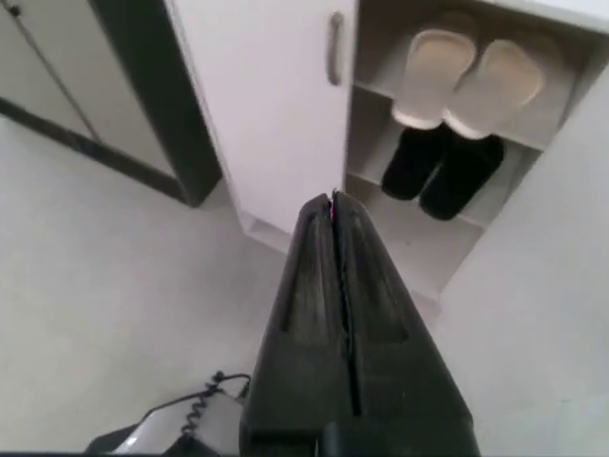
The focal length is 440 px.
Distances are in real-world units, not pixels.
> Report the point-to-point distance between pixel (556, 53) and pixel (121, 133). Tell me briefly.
The straight-line distance between pixel (556, 53) and pixel (121, 133) is 39.3 in.
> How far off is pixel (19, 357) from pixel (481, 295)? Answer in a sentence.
Pixel (19, 357) lies at a distance from pixel (481, 295) of about 48.4 in.
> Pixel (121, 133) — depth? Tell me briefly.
Along the camera's viewing axis, pixel (121, 133) is 45.1 in out.
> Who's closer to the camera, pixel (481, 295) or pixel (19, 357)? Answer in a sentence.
Between pixel (19, 357) and pixel (481, 295), the nearer to the camera turns out to be pixel (481, 295).
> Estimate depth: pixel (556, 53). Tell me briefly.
Pixel (556, 53) has a depth from the camera of 28.7 in.
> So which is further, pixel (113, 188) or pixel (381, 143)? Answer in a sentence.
From the camera's viewpoint, the farther of pixel (113, 188) and pixel (381, 143) is pixel (113, 188).
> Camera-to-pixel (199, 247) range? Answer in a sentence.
From the look of it, pixel (199, 247) is 51.9 in from the camera.
